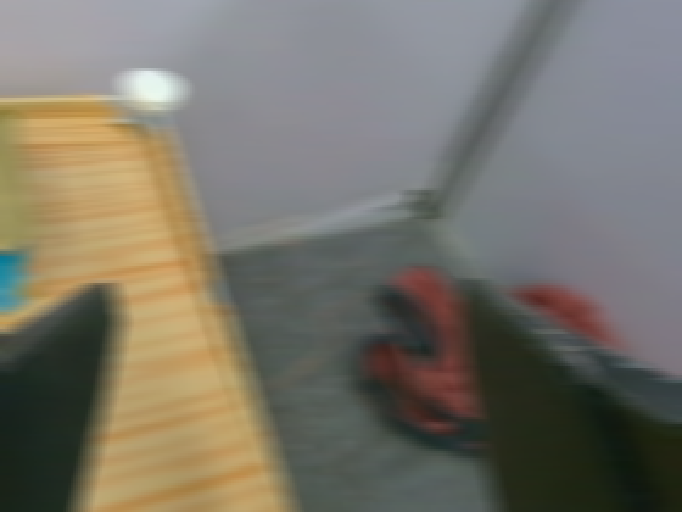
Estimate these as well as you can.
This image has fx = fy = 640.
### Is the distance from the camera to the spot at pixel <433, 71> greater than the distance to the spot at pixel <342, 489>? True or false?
True.

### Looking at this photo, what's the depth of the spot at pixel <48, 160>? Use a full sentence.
The picture puts the spot at pixel <48, 160> at a depth of 0.357 m.

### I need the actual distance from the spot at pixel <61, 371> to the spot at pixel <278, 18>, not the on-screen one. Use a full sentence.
The Euclidean distance from the spot at pixel <61, 371> to the spot at pixel <278, 18> measures 0.482 m.

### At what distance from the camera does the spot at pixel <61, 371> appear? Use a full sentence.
Measured from the camera, the spot at pixel <61, 371> is 0.113 m away.

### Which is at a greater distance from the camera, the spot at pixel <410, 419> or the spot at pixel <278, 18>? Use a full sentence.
Looking at the spot at pixel <410, 419> and the spot at pixel <278, 18>, the one further back is the spot at pixel <410, 419>.

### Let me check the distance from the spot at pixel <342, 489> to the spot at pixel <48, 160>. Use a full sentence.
The Euclidean distance from the spot at pixel <342, 489> to the spot at pixel <48, 160> measures 0.400 m.

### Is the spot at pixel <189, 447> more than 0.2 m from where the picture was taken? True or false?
True.

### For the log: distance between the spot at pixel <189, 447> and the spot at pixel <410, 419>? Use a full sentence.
The distance of the spot at pixel <189, 447> from the spot at pixel <410, 419> is about 0.403 m.

